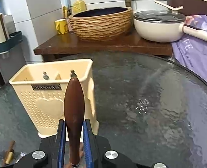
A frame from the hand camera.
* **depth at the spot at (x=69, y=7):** 112.2 cm
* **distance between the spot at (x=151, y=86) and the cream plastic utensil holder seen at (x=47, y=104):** 31.3 cm
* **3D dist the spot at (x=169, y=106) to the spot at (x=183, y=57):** 38.5 cm
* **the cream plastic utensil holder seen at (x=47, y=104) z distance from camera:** 26.7 cm
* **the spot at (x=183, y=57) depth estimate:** 66.4 cm
